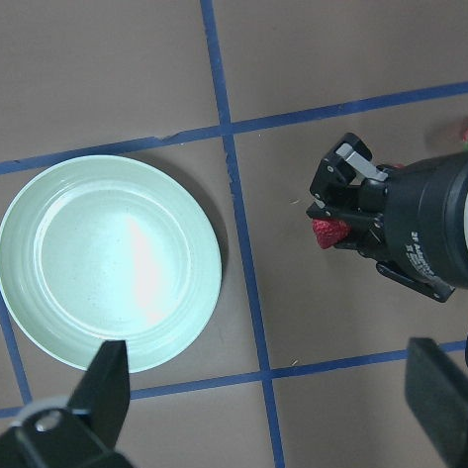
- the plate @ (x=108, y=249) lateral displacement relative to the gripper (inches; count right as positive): -5.2
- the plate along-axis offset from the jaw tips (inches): 10.3
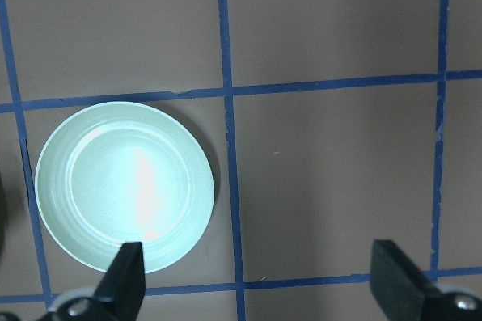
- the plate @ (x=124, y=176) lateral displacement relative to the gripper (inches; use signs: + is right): -5.5
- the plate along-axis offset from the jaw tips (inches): 10.7
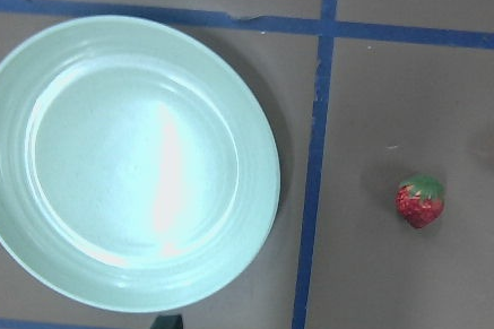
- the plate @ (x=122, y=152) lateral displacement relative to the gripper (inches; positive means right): -5.4
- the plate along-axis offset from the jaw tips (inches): 7.9
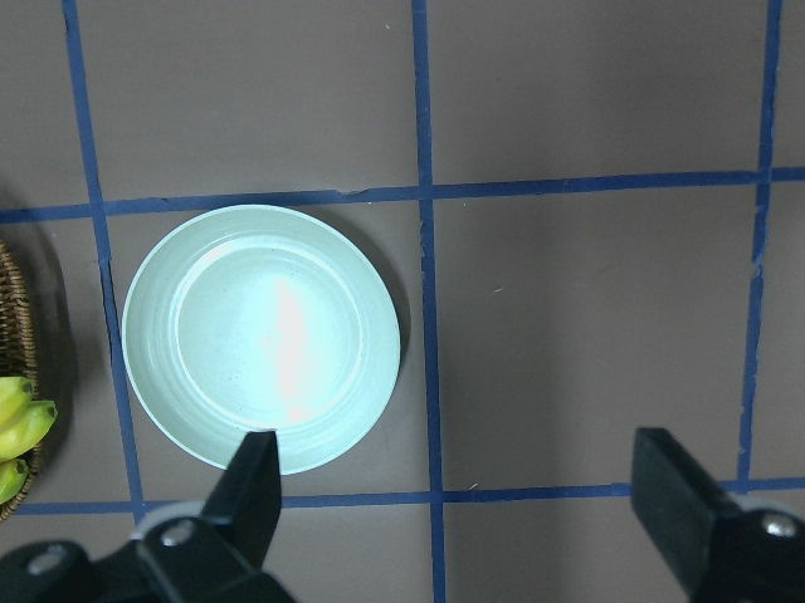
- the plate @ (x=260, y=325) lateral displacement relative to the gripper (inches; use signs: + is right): -5.1
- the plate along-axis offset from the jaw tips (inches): 10.7
